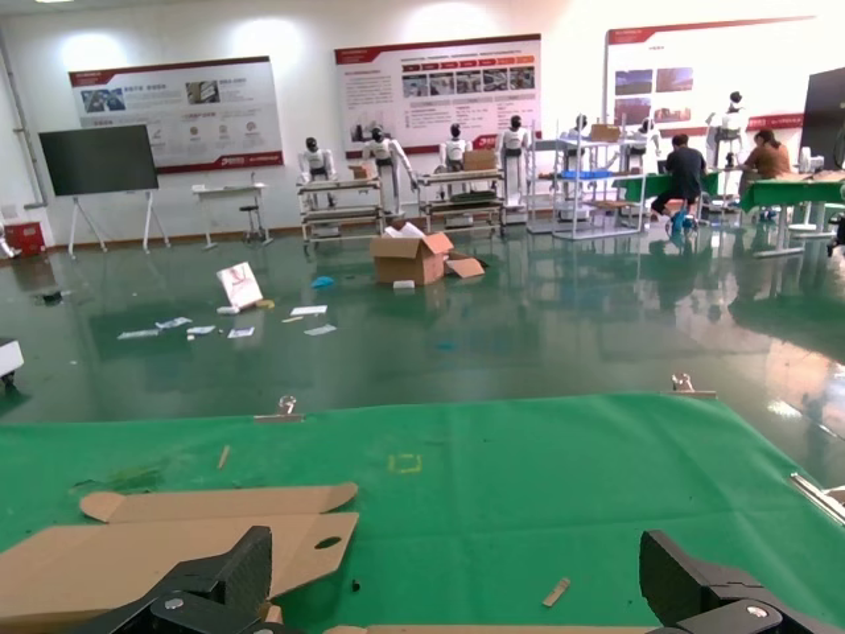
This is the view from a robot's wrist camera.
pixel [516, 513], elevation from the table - 0.00 meters
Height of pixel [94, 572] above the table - 0.03 meters
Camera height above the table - 0.35 meters
